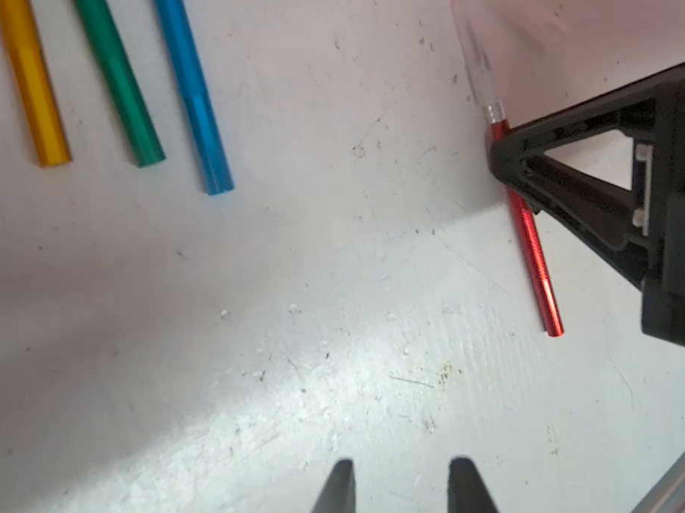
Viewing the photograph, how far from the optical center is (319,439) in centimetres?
17.1

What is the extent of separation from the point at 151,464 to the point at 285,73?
0.373 feet

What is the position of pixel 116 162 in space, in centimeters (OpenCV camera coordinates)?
(-6.0, -2.4, 14.1)

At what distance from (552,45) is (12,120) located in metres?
0.209

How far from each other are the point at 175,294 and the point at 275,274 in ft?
0.097

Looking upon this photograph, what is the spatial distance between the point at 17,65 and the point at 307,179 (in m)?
0.080

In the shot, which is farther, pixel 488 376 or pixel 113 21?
pixel 488 376

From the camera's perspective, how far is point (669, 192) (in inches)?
5.31

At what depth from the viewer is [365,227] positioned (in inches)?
6.93

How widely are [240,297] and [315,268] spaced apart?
2.5 cm

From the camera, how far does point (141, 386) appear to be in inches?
5.77

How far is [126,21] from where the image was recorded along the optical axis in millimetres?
141

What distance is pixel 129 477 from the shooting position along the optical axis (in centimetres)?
14.6

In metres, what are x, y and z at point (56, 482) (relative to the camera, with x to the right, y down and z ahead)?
(-0.070, 0.051, 0.139)

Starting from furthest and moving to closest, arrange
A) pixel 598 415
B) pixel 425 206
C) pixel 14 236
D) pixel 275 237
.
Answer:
pixel 598 415 → pixel 425 206 → pixel 275 237 → pixel 14 236

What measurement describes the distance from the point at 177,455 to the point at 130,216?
2.51 inches

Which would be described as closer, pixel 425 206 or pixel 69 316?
pixel 69 316

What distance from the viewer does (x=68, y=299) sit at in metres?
0.138

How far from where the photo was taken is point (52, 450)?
0.454ft

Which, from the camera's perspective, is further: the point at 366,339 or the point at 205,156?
the point at 366,339

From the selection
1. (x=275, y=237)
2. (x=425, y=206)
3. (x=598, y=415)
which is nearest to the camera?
(x=275, y=237)

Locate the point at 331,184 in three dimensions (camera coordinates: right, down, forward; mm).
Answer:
(-3, -23, 170)

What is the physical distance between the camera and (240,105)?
0.510 ft
